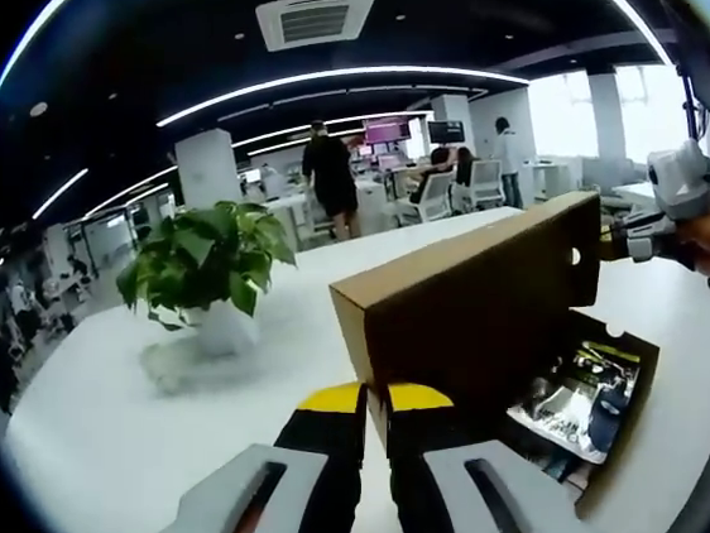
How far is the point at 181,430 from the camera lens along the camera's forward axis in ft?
0.99

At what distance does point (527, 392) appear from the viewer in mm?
201

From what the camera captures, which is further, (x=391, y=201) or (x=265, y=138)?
(x=265, y=138)

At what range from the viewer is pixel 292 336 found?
1.691 ft

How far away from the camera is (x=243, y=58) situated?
8.187ft

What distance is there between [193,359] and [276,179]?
5300mm

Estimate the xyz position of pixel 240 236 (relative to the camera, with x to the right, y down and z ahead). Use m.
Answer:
(-0.206, -0.052, 0.448)

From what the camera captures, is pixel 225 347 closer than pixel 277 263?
Yes

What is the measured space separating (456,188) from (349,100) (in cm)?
365.2

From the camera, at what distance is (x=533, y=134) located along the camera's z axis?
4205mm

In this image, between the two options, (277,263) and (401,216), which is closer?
(277,263)

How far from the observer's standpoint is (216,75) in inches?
101.91

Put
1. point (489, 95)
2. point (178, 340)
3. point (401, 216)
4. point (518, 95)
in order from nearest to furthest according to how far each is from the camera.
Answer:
1. point (178, 340)
2. point (401, 216)
3. point (518, 95)
4. point (489, 95)

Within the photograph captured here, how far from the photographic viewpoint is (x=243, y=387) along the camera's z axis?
39.4 cm

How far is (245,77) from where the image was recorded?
294.5 cm

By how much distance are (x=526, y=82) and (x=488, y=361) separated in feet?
21.32

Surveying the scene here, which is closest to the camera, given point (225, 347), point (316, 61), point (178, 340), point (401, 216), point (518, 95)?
point (225, 347)

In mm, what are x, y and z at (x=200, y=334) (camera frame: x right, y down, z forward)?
(-315, 135, 463)

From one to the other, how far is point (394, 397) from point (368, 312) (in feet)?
0.12

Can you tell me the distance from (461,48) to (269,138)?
4477 millimetres

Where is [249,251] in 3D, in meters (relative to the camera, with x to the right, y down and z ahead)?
(-0.195, -0.026, 0.467)

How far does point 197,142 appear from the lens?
4.26 m

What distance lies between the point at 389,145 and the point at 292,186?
2713 mm
